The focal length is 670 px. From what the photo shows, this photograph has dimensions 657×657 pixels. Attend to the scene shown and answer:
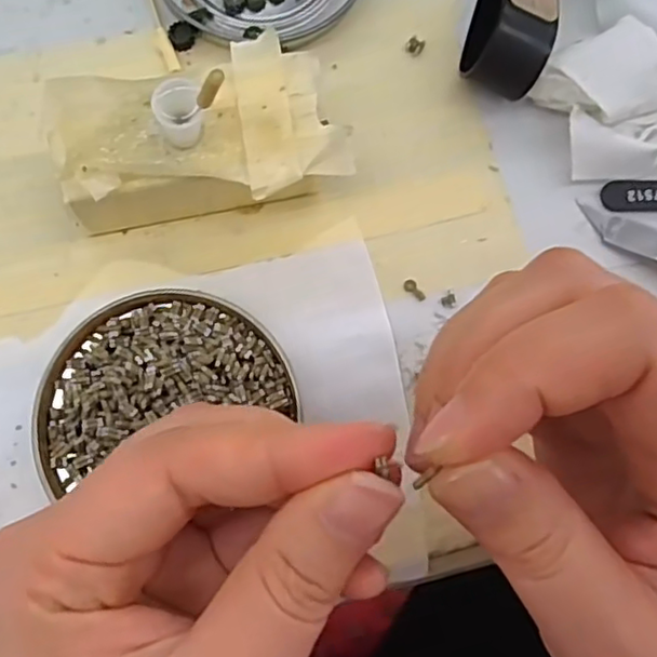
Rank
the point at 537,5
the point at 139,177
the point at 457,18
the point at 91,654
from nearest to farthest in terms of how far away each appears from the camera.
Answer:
the point at 91,654 → the point at 139,177 → the point at 537,5 → the point at 457,18

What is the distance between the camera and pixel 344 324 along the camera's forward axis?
21.9cm

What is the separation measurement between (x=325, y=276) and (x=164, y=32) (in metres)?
0.10

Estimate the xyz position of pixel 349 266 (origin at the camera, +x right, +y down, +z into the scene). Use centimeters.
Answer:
(0.6, -2.1, 22.4)

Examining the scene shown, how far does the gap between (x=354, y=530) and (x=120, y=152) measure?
124mm

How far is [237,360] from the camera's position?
0.20 metres

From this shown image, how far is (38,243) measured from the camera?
0.21 m

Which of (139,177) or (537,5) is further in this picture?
(537,5)

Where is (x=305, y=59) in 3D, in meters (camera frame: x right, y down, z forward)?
(-0.007, -0.081, 0.201)

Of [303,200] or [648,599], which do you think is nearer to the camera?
[648,599]

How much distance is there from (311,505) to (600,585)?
0.06m

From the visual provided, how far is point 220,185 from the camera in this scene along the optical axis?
19.1 centimetres

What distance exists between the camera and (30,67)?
0.22 metres

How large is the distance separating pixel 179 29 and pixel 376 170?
0.08m

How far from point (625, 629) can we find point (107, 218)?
0.530 ft

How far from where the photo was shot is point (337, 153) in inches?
7.78

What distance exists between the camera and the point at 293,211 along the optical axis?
0.23 metres

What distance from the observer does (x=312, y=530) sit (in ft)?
0.42

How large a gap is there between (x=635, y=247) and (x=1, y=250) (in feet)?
0.69

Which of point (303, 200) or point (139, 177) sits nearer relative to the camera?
point (139, 177)

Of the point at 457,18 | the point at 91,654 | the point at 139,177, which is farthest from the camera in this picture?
the point at 457,18

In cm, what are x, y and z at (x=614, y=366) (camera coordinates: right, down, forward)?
(4.7, 0.6, 11.7)

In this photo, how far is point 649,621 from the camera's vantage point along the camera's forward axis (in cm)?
13.8
